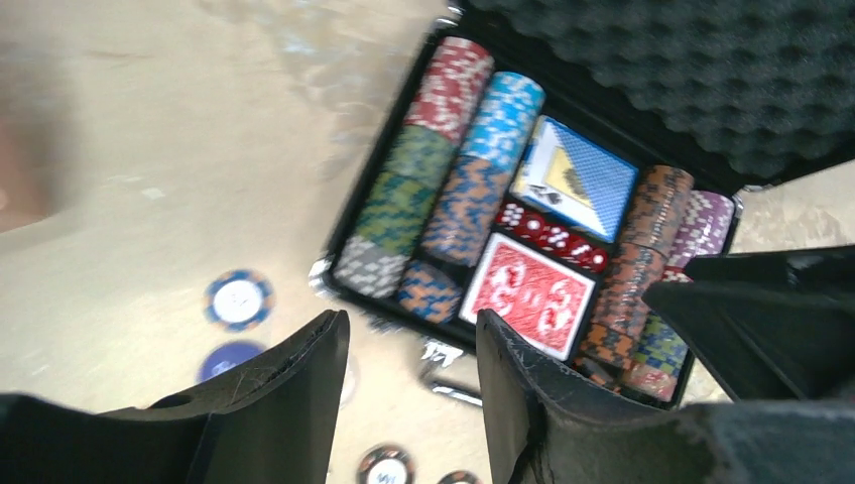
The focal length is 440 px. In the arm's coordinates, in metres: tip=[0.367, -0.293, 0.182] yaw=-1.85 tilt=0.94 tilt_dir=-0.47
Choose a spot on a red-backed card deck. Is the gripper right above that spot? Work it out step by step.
Red-backed card deck: pixel (523, 286)
Going straight down, the gripper lands at: (366, 302)
Error right in the image ≈ 0.114 m
Error up in the image ≈ 0.011 m
Image right, in the arm's axes = (cos(yaw), sin(yaw)) = (cos(-1.85), sin(-1.85)) = (-0.276, -0.961)
Image up, in the arm's axes = (-sin(yaw), cos(yaw)) = (0.961, -0.276)
Move = error right · image right + error up · image up = 0.114 · (-0.276, -0.961) + 0.011 · (0.961, -0.276) = (-0.021, -0.113) m
Goal = tip + move = (0.367, -0.293) + (-0.021, -0.113) = (0.346, -0.406) m
Distance to move = √((-0.021)² + (-0.113)²) = 0.115 m
Lined up (within 0.02 m)? 0.115 ≥ 0.02, so no
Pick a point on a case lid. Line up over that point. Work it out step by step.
Case lid: pixel (717, 78)
Going straight down, the gripper lands at: (366, 302)
Error right in the image ≈ 0.221 m
Error up in the image ≈ 0.150 m
Image right, in the arm's axes = (cos(yaw), sin(yaw)) = (cos(-1.85), sin(-1.85)) = (-0.276, -0.961)
Image up, in the arm's axes = (-sin(yaw), cos(yaw)) = (0.961, -0.276)
Move = error right · image right + error up · image up = 0.221 · (-0.276, -0.961) + 0.150 · (0.961, -0.276) = (0.083, -0.254) m
Goal = tip + move = (0.367, -0.293) + (0.083, -0.254) = (0.450, -0.547) m
Distance to move = √(0.083² + (-0.254)²) = 0.267 m
Already lined up (within 0.02 m)? 0.267 ≥ 0.02, so no
